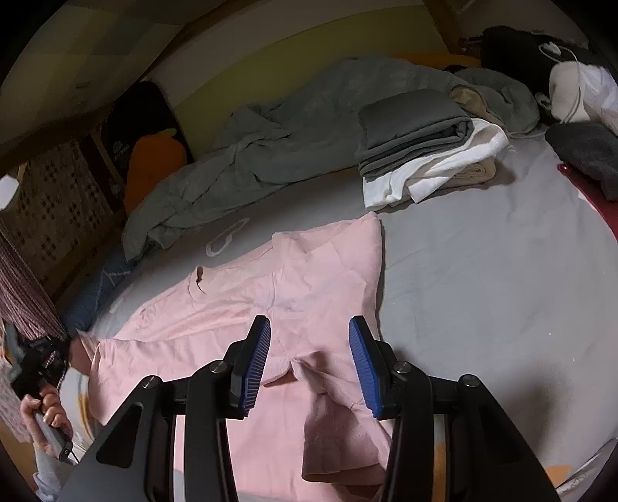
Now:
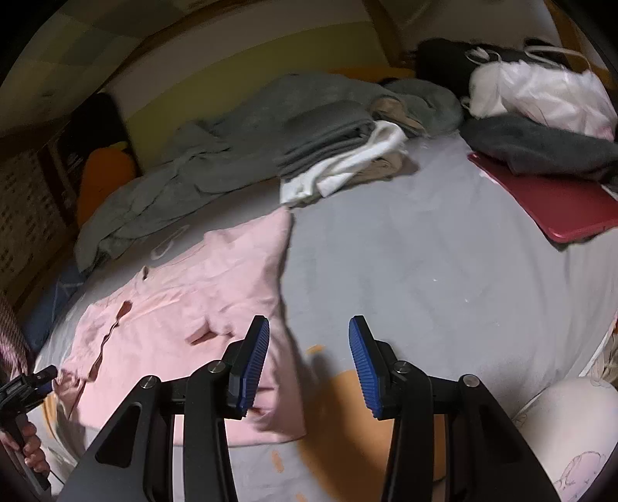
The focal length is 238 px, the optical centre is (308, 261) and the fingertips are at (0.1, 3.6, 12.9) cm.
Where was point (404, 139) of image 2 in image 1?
[507, 143]
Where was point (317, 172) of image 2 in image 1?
[408, 173]
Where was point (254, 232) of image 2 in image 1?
[337, 242]
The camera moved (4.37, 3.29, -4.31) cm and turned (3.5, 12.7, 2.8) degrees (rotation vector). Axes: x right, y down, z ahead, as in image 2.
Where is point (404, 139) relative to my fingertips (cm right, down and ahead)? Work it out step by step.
Same point in image 1: (507, 143)
Lens distortion: too large to triangulate
Estimated depth: about 26.1 cm
Right of the camera: about 12.4 cm
Down from the camera: about -15.8 cm
From the fingertips = (right, down, depth) - fingertips = (12.4, -15.8, 26.1) - (0.1, 3.6, 12.9) = (12.3, -19.4, 13.2) cm
Between the fingers? no
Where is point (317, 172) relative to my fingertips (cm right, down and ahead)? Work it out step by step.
Same point in image 1: (408, 173)
Lens distortion: too large to triangulate
Estimated depth: about 32.1 cm
Right of the camera: about 1.3 cm
Down from the camera: about -12.5 cm
From the fingertips = (right, down, depth) - fingertips = (1.3, -12.5, 32.1) - (0.1, 3.6, 12.9) = (1.2, -16.1, 19.2) cm
Between the fingers? no
